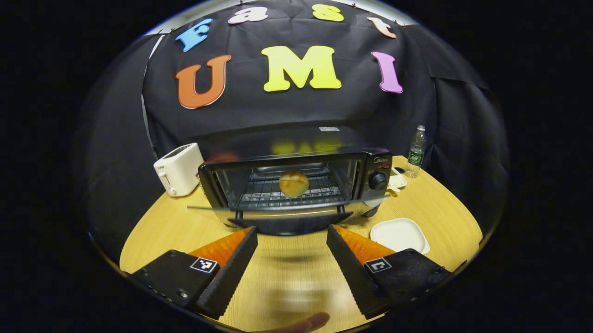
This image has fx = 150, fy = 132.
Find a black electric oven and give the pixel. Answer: <377, 162>
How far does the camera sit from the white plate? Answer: ~0.242 meters
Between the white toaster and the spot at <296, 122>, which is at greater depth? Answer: the spot at <296, 122>
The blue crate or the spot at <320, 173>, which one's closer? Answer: blue crate not found
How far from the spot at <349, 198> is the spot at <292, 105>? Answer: ~0.480 meters
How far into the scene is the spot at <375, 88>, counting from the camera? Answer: ~0.527 meters
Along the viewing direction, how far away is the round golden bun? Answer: ~0.325 meters
